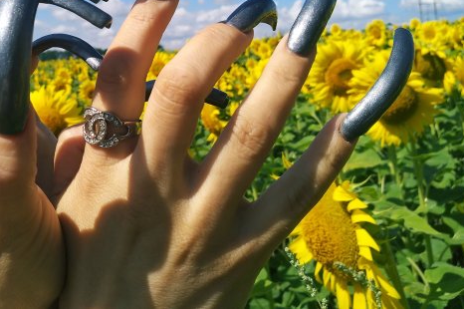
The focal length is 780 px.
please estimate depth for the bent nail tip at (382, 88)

27.2 centimetres.

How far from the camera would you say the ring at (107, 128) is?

28.3 centimetres.

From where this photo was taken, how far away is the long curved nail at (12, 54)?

23.9 centimetres.

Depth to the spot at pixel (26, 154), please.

25.4 centimetres.

